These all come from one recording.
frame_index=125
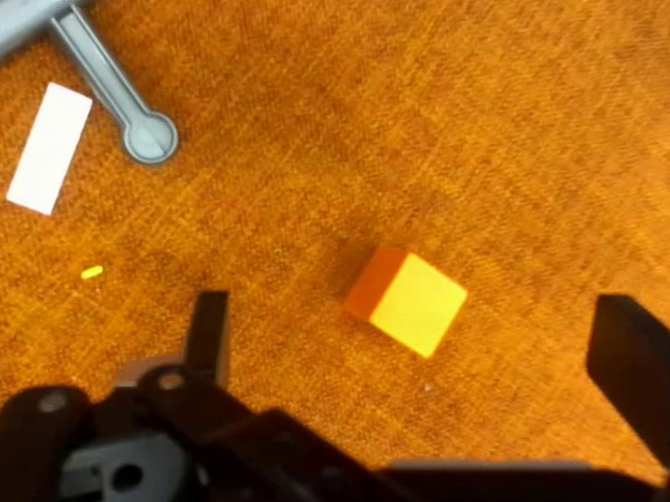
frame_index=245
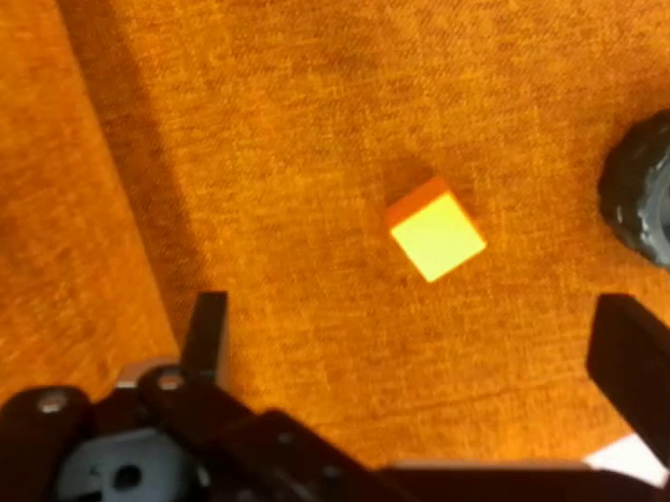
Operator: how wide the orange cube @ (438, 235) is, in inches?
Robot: 1.0 in
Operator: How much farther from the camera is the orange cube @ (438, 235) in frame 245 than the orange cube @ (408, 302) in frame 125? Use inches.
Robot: 1.2 in
